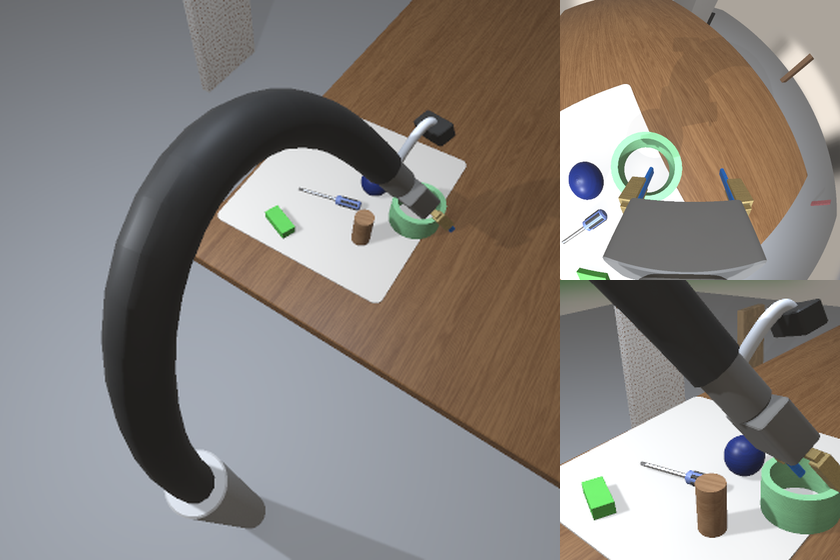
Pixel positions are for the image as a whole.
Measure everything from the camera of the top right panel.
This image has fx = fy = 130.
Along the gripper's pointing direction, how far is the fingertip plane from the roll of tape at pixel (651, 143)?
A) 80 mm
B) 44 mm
B) 44 mm
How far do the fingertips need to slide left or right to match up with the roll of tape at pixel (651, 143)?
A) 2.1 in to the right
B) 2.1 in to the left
B) 2.1 in to the left
